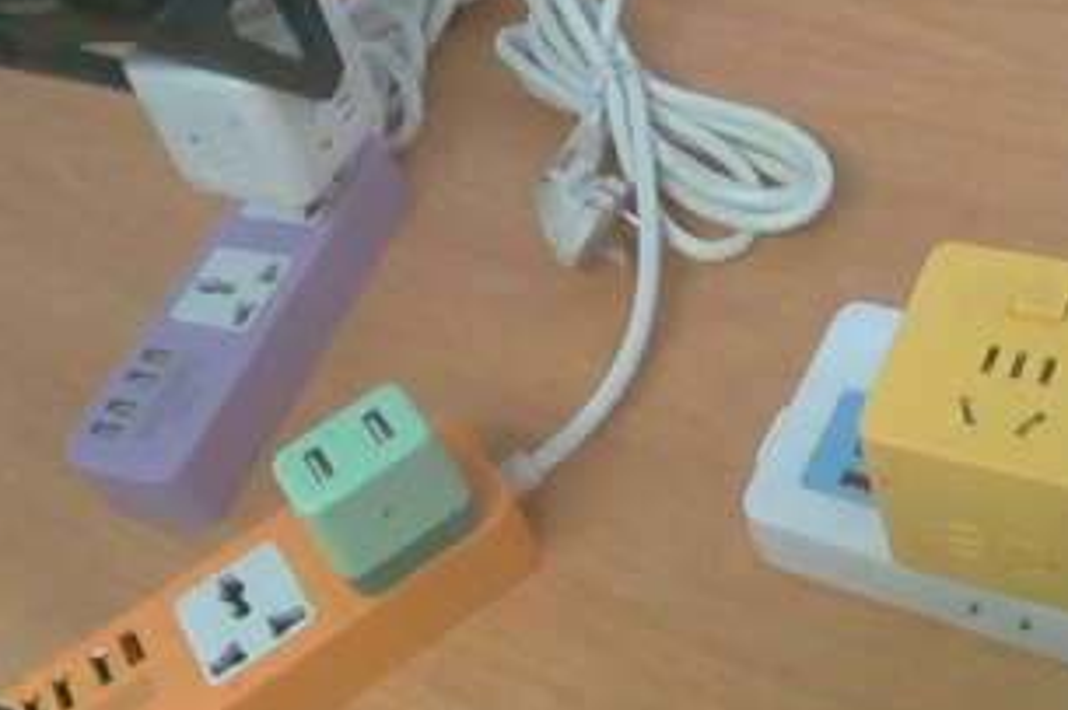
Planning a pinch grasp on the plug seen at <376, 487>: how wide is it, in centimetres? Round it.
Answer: The plug seen at <376, 487>: about 4 centimetres.
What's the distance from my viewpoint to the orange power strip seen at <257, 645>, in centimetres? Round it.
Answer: Estimated at 38 centimetres.
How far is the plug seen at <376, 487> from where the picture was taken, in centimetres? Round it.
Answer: About 35 centimetres.
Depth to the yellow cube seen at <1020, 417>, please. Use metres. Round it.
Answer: Roughly 0.29 metres from the viewpoint.
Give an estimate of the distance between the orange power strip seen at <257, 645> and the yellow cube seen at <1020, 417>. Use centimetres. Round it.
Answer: About 21 centimetres.
